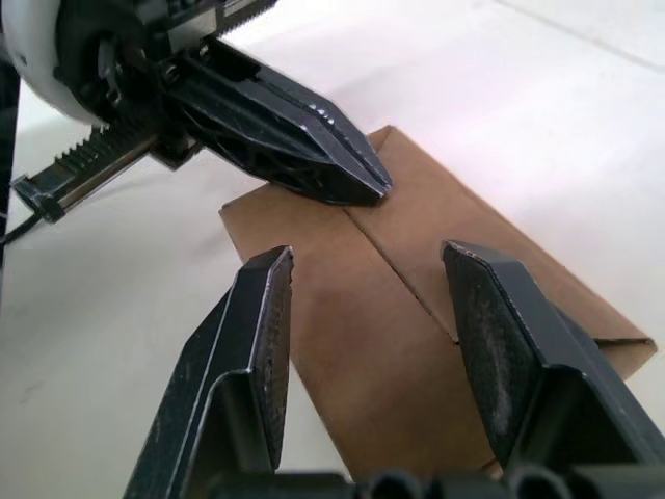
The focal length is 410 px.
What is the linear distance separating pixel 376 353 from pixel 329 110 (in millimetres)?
69

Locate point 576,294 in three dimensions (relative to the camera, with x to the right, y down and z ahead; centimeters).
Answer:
(5.5, 1.1, 9.1)

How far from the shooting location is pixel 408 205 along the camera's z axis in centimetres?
12.3

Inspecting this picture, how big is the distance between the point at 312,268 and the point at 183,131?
0.202 feet

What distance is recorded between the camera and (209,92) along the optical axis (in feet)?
0.384

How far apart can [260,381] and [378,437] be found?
37 mm

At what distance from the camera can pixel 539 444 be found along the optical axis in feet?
0.204

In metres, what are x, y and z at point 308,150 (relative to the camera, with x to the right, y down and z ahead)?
(-0.007, -0.027, 0.112)

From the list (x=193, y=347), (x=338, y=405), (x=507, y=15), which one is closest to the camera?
(x=193, y=347)

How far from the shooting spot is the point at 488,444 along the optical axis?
7.4cm

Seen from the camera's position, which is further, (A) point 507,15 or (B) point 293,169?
(A) point 507,15

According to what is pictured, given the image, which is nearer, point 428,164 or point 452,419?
point 452,419

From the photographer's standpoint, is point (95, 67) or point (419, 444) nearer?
point (419, 444)

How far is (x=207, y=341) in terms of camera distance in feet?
0.209

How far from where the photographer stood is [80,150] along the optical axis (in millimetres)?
121

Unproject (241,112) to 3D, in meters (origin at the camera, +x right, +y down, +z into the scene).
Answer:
(-0.026, -0.038, 0.115)

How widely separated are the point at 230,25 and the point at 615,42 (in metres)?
0.239

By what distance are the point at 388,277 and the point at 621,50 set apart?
23.9cm

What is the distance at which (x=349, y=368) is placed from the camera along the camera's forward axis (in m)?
0.098

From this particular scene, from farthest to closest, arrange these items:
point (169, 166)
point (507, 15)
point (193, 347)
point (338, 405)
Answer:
point (507, 15), point (169, 166), point (338, 405), point (193, 347)

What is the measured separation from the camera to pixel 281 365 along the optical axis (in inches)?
2.89

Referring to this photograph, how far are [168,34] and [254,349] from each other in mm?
91

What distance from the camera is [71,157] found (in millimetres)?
119
